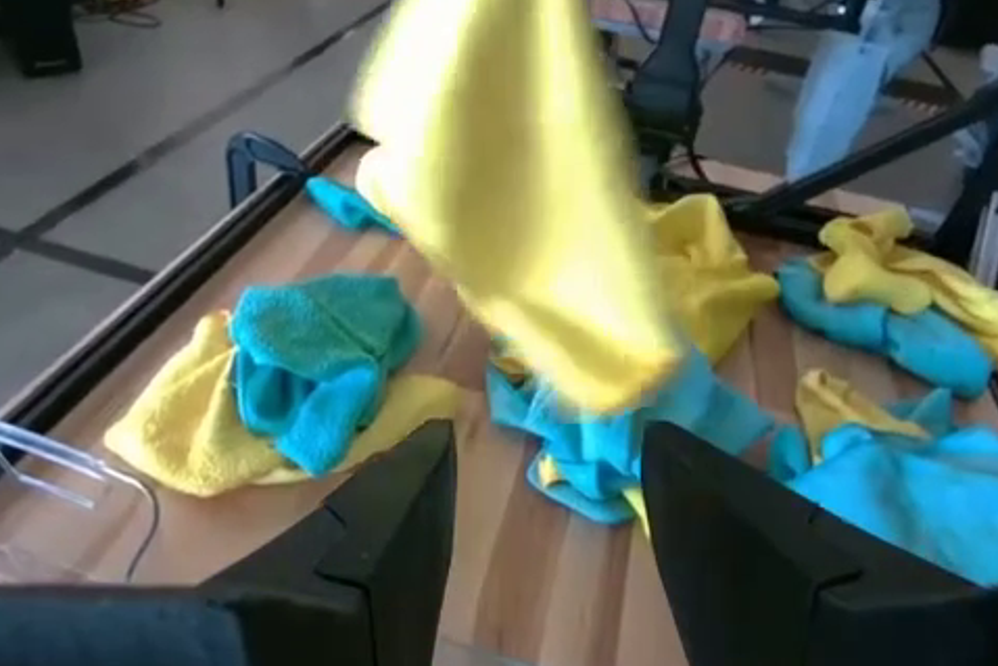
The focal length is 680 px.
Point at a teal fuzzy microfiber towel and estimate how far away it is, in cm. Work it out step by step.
Location: (326, 333)
Edges: (236, 304), (381, 395)
Apparent size = √((381 - 236)² + (395 - 304)²) = 171 px
True size ≈ 11.7 cm
Distance from the camera = focal length × true size / apparent size = 680 × 11.7 / 171 = 46.5 cm
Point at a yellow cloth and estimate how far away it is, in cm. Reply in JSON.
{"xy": [873, 270], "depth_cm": 63.5}
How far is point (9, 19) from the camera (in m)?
2.789
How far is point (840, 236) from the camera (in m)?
0.691
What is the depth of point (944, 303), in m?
0.645
